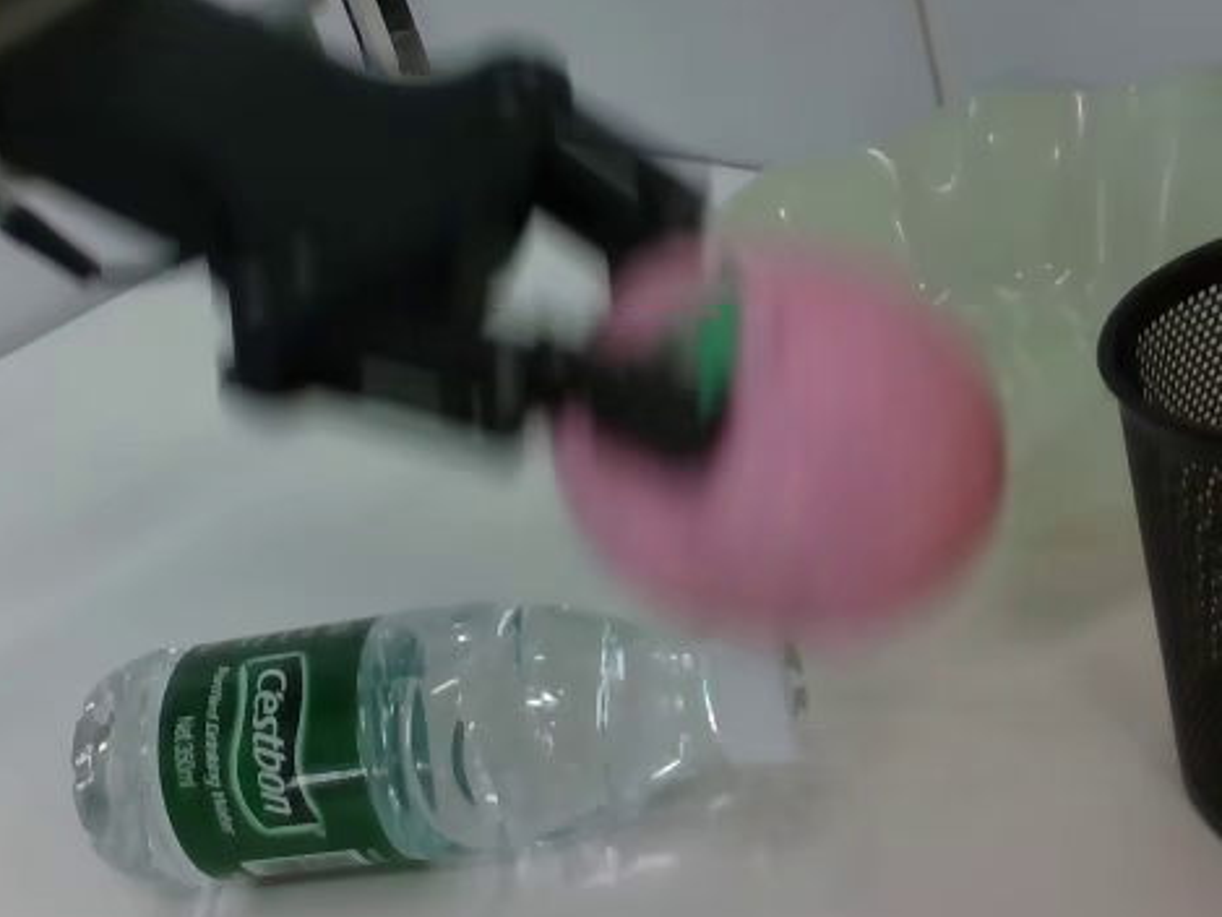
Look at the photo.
the bottle grasp width = 59 mm
the bottle maximum length = 181 mm
